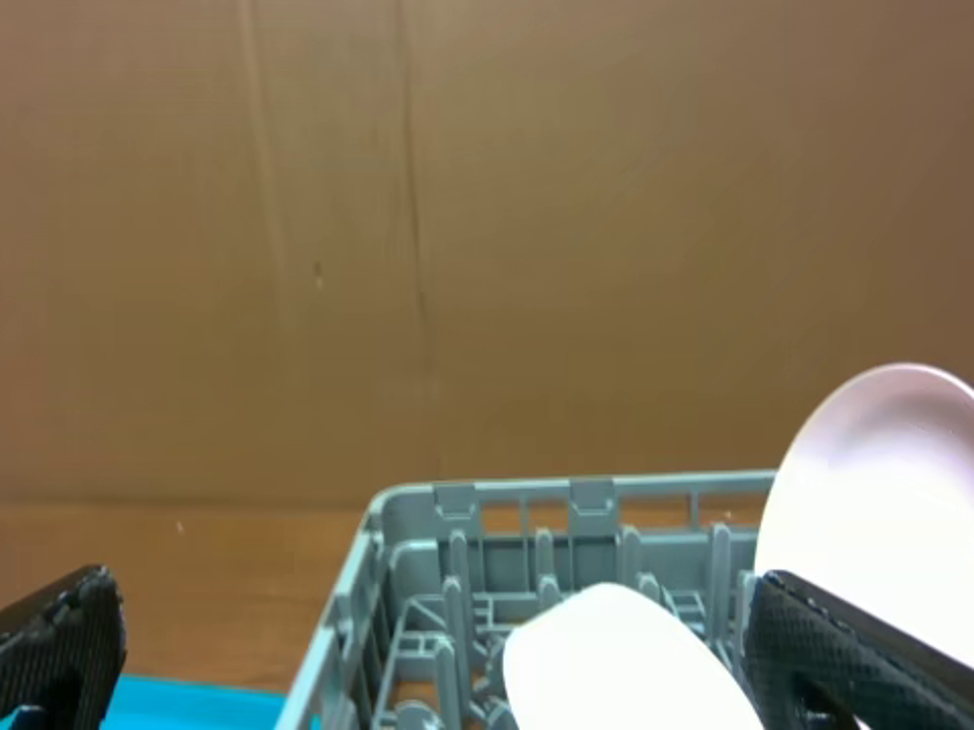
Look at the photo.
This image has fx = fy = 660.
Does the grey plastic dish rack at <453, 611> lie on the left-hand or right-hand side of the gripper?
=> Relative to the end effector, the grey plastic dish rack at <453, 611> falls on the right.
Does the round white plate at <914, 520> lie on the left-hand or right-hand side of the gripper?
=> Relative to the end effector, the round white plate at <914, 520> falls on the right.
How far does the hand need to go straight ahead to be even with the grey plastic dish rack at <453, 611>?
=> In the gripper's forward direction, the gap from the tips to the grey plastic dish rack at <453, 611> measures 20.9 cm.
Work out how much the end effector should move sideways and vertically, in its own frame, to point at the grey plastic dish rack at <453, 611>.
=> Aligning the claw with the grey plastic dish rack at <453, 611> in the gripper frame takes 1.0 cm to the right and 21.3 cm down.
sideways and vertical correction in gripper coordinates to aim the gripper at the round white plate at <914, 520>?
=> The in-plane displacement from the gripper axis to the round white plate at <914, 520> amounts to 21.6 cm to the right and 11.5 cm down.
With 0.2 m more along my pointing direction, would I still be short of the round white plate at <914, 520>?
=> No.
